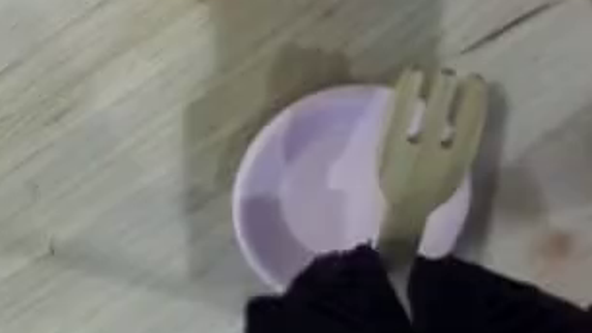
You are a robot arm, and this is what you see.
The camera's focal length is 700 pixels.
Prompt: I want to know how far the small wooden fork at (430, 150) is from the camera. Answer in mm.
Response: ~198 mm.

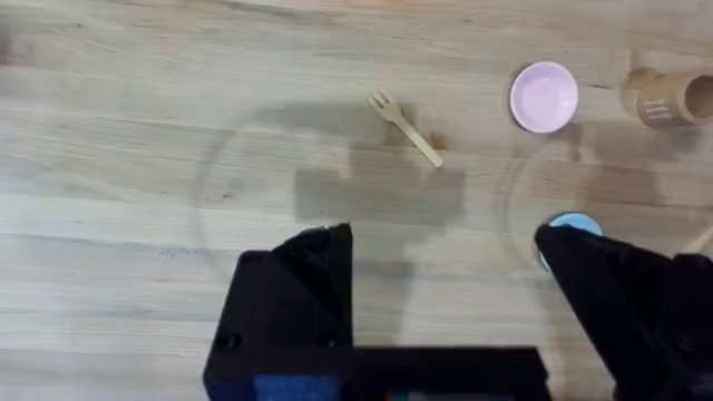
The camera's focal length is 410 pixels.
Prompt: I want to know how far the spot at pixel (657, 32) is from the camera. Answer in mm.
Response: ~472 mm.

